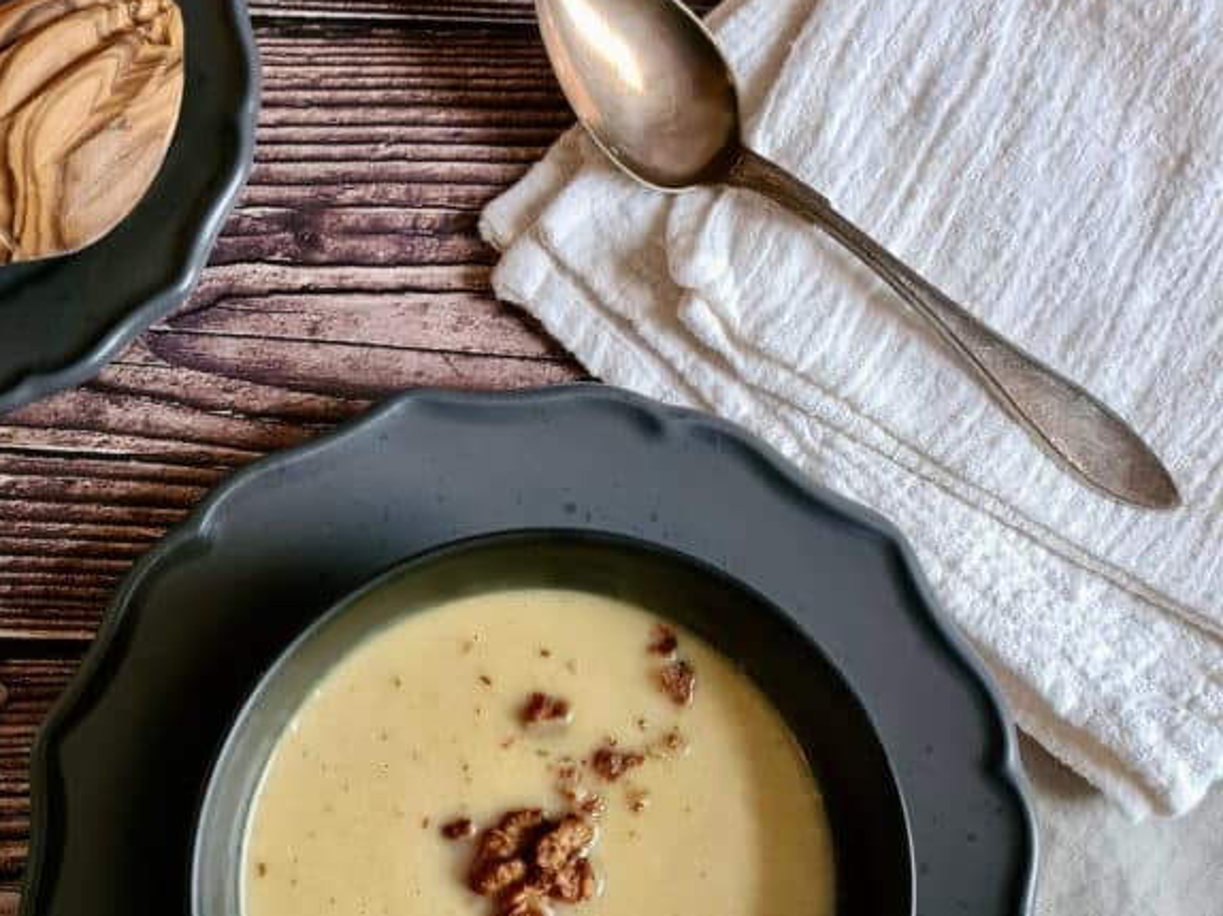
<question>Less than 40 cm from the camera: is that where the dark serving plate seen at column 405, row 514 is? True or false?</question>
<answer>False</answer>
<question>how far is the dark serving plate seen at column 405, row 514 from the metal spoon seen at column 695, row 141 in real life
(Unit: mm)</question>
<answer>approx 120 mm</answer>
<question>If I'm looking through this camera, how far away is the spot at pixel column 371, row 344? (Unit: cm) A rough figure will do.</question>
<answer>70 cm, roughly.</answer>
